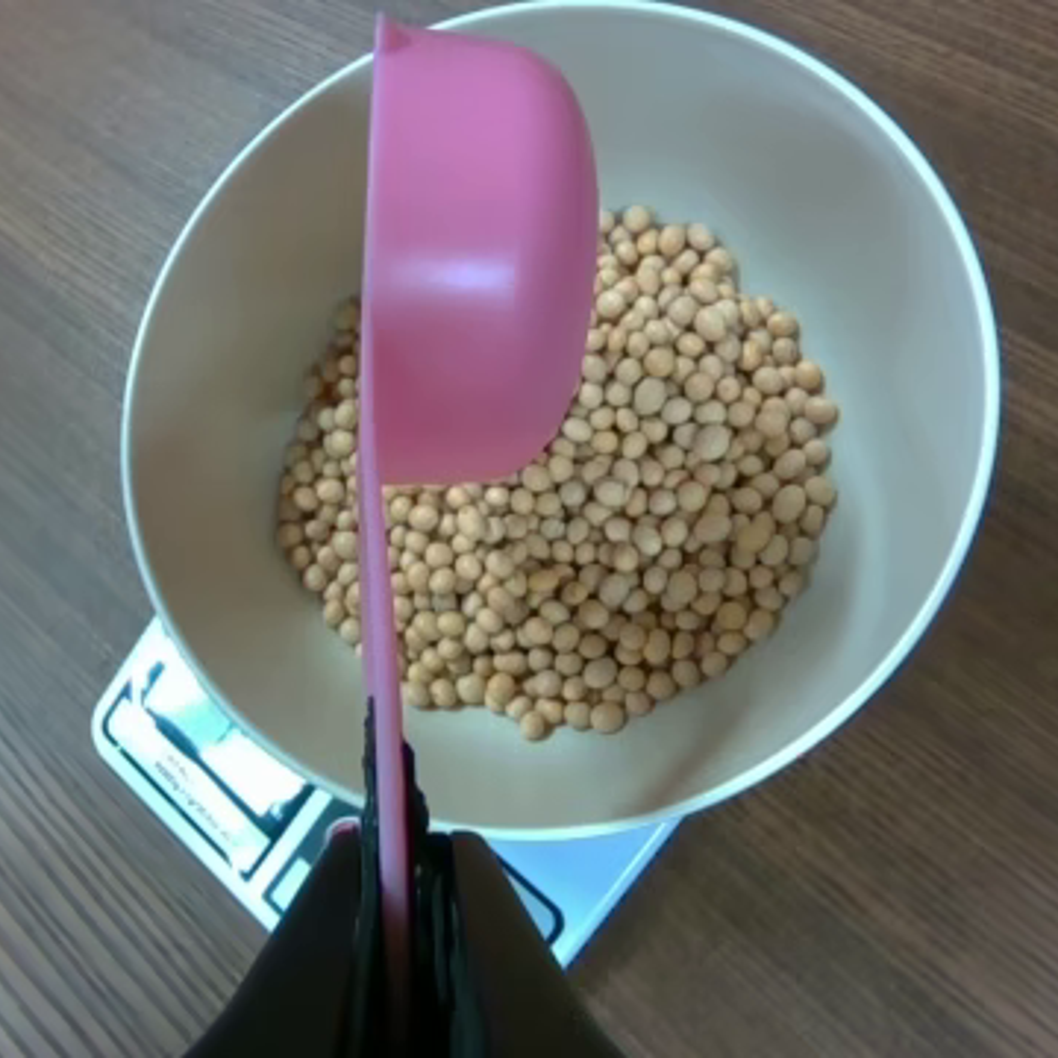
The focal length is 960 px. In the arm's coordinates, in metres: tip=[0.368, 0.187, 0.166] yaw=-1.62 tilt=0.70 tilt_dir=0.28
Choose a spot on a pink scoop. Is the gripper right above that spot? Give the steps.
Pink scoop: at (483, 163)
Spot straight below the gripper: (408, 877)
Error right in the picture ≈ 0.008 m
Error up in the picture ≈ 0.078 m
Picture right, in the arm's axes = (cos(yaw), sin(yaw)) = (cos(-1.62), sin(-1.62)) = (-0.049, -0.999)
Picture up, in the arm's axes = (-sin(yaw), cos(yaw)) = (0.999, -0.049)
Move = error right × picture right + error up × picture up = 0.008 × (-0.049, -0.999) + 0.078 × (0.999, -0.049) = (0.078, -0.012) m
Goal = tip + move = (0.368, 0.187) + (0.078, -0.012) = (0.446, 0.175) m
Distance to move = √(0.078² + (-0.012)²) = 0.079 m
Lined up (within 0.02 m)? 0.079 ≥ 0.02, so no
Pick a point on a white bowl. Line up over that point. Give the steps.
White bowl: at (745, 142)
Spot straight below the gripper: (408, 877)
Error right in the picture ≈ 0.046 m
Error up in the picture ≈ 0.137 m
Picture right, in the arm's axes = (cos(yaw), sin(yaw)) = (cos(-1.62), sin(-1.62)) = (-0.049, -0.999)
Picture up, in the arm's axes = (-sin(yaw), cos(yaw)) = (0.999, -0.049)
Move = error right × picture right + error up × picture up = 0.046 × (-0.049, -0.999) + 0.137 × (0.999, -0.049) = (0.135, -0.053) m
Goal = tip + move = (0.368, 0.187) + (0.135, -0.053) = (0.503, 0.134) m
Distance to move = √(0.135² + (-0.053)²) = 0.145 m
Lined up to begin with (within 0.02 m)? 0.145 ≥ 0.02, so no
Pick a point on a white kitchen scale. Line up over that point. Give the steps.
White kitchen scale: at (248, 812)
Spot straight below the gripper: (408, 877)
Error right in the picture ≈ -0.092 m
Error up in the picture ≈ -0.006 m, ignoring height (the point only appears above the landing spot because of the viewpoint)
Picture right, in the arm's axes = (cos(yaw), sin(yaw)) = (cos(-1.62), sin(-1.62)) = (-0.049, -0.999)
Picture up, in the arm's axes = (-sin(yaw), cos(yaw)) = (0.999, -0.049)
Move = error right × picture right + error up × picture up = -0.092 × (-0.049, -0.999) + (-0.006) × (0.999, -0.049) = (-0.001, 0.092) m
Goal = tip + move = (0.368, 0.187) + (-0.001, 0.092) = (0.367, 0.279) m
Distance to move = √((-0.001)² + 0.092²) = 0.092 m
Lined up to begin with (within 0.02 m)? 0.092 ≥ 0.02, so no
